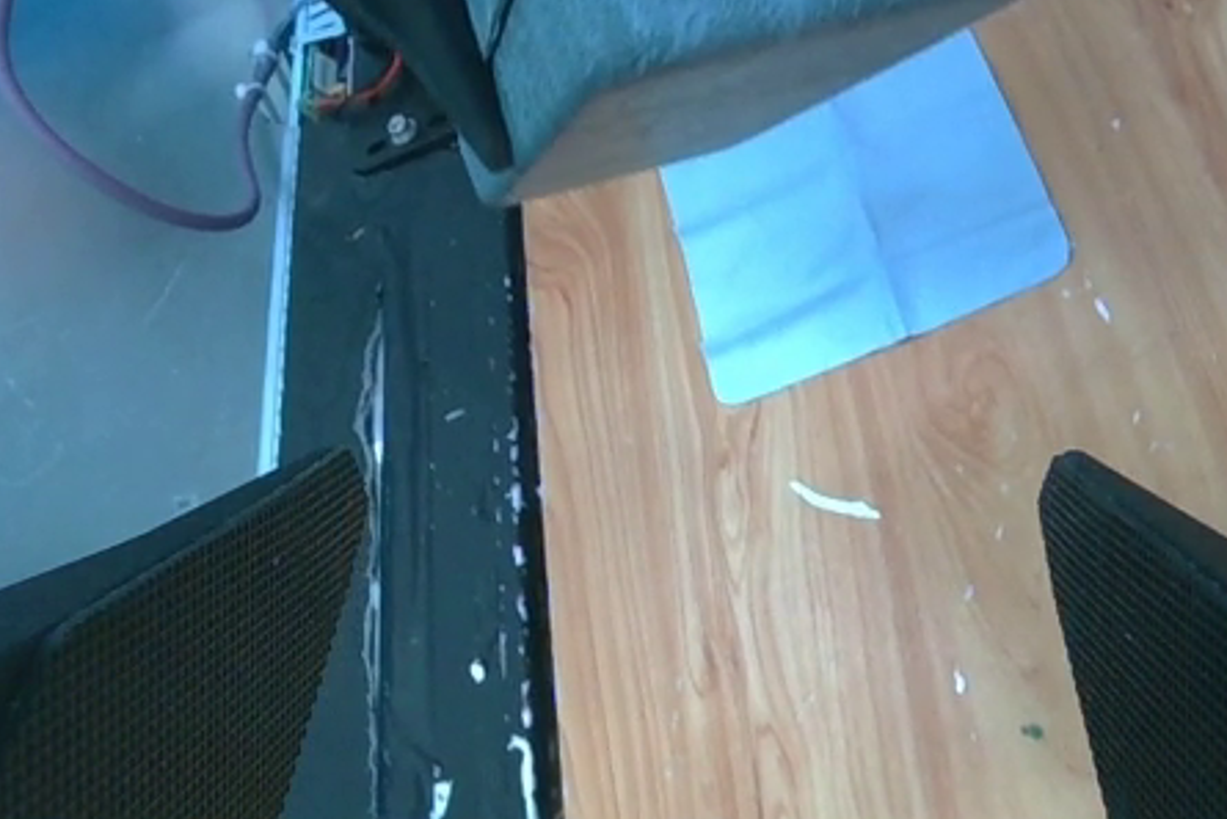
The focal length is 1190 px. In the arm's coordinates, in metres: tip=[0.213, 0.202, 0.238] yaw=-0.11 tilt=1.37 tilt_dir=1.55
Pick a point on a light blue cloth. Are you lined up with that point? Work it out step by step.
Light blue cloth: at (864, 221)
Spot straight below the gripper: (1028, 746)
Offset right in the image ≈ -0.040 m
Offset up in the image ≈ 0.184 m
Image right, in the arm's axes = (cos(yaw), sin(yaw)) = (cos(-0.11), sin(-0.11)) = (0.994, -0.110)
Image up, in the arm's axes = (-sin(yaw), cos(yaw)) = (0.110, 0.994)
Move = offset right · image right + offset up · image up = -0.040 · (0.994, -0.110) + 0.184 · (0.110, 0.994) = (-0.020, 0.187) m
Target = tip + move = (0.213, 0.202) + (-0.020, 0.187) = (0.193, 0.389) m
Distance to move = √((-0.020)² + 0.187²) = 0.188 m
Lined up (within 0.02 m)? 0.188 ≥ 0.02, so no
